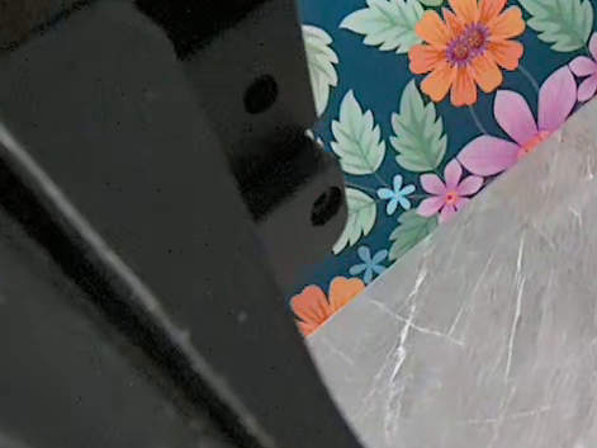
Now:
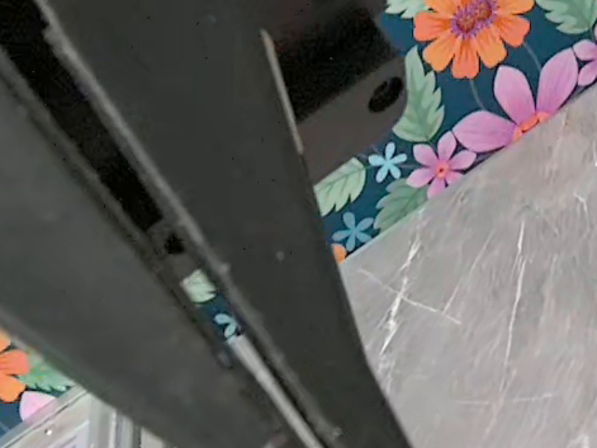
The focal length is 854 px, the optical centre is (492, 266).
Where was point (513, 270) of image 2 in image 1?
[513, 288]
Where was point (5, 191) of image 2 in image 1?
moved
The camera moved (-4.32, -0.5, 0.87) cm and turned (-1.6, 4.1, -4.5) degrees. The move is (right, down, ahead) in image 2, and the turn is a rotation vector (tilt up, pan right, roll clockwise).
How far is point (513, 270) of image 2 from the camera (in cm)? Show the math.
Match in image 1: (513, 288)
Lens distortion: small
Corrected for the turn = (513, 288) rotated by (1.6, -4.1, 4.5) degrees = (451, 263)
Shift in x = 451 - 513 = -62 px
Pixels from centre = 451 - 492 = -41 px
Depth = (focal length · move right - pixels from centre · move ahead) / shift = (854 · (-4.32) - (-41) · 0.87) / (-62) = (-3689.28 - (-35.67)) / (-62) = -3653.61 / (-62) = 58.9 cm
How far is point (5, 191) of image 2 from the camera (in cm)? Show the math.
Match in image 1: it moved, so can't triangulate
Depth ≈ 8.2 cm
